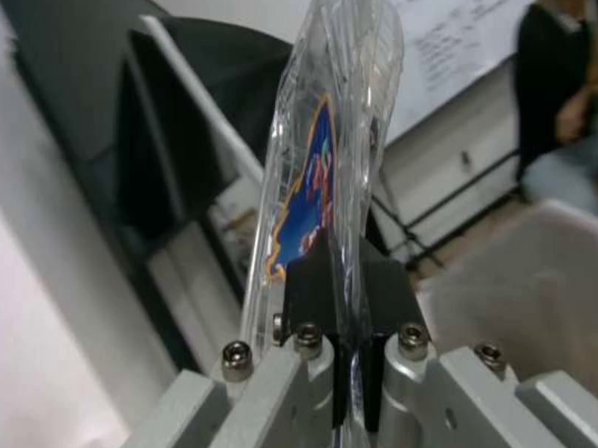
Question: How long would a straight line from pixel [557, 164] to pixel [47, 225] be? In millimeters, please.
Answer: My estimate is 1608 millimeters.

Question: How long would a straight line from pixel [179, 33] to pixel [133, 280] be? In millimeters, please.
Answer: My estimate is 737 millimeters.

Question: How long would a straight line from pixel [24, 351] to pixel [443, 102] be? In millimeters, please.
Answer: My estimate is 2272 millimeters.

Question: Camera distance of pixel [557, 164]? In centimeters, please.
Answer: Maybe 132.0 centimeters.

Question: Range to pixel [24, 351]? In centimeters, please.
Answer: Maybe 69.3 centimeters.

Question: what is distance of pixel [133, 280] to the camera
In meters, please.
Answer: Approximately 0.792 meters.

